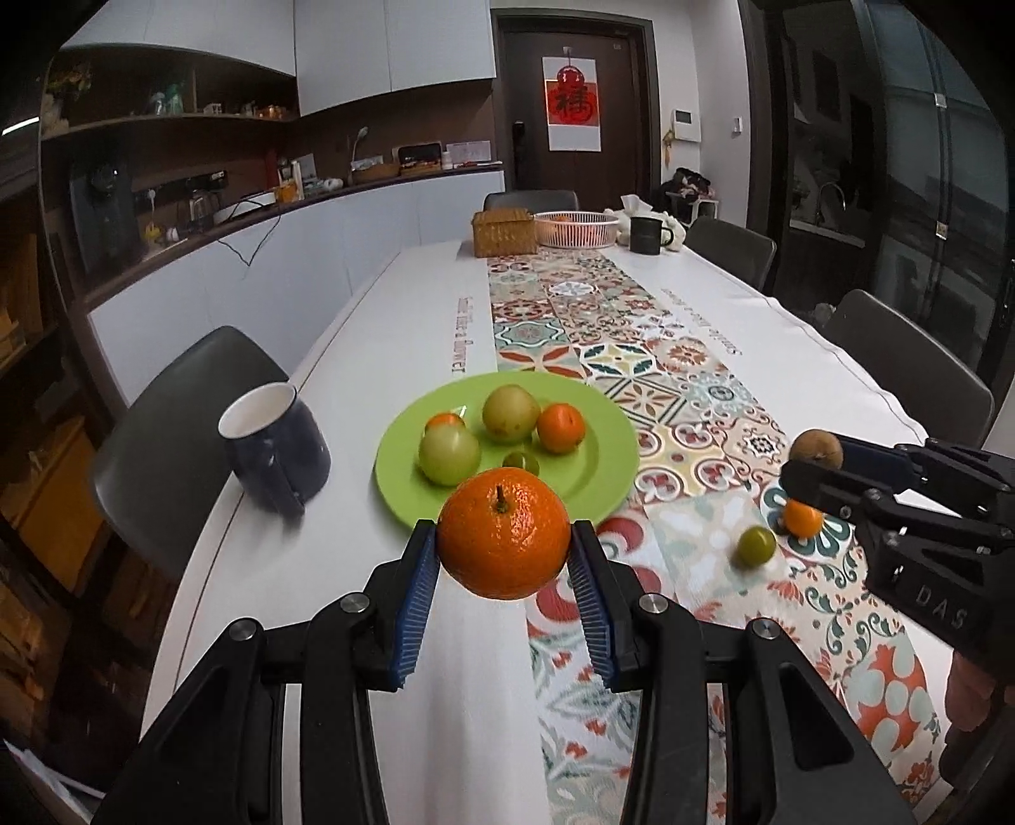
How much jaw opening does the orange fruit seen at column 502, row 528 require?
About 1.5 in.
Which one is closer up, the orange fruit seen at column 502, row 528 or the dark blue mug seen at column 276, row 450?
Closer: the orange fruit
Distance of the dark blue mug seen at column 276, row 450 relative to the orange fruit seen at column 502, row 528?
It comes to 9.6 in.
